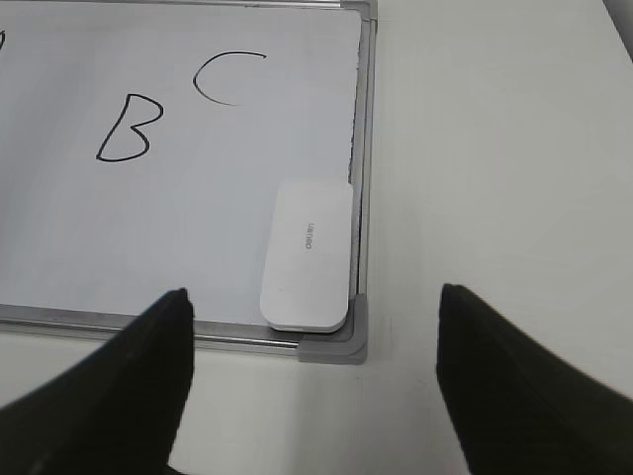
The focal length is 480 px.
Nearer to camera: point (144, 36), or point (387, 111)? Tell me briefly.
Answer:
Point (387, 111), I think.
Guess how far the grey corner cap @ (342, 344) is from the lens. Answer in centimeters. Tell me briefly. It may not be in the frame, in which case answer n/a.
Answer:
32.4 centimetres, roughly.
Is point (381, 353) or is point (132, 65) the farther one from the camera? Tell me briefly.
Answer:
Point (132, 65) is farther.
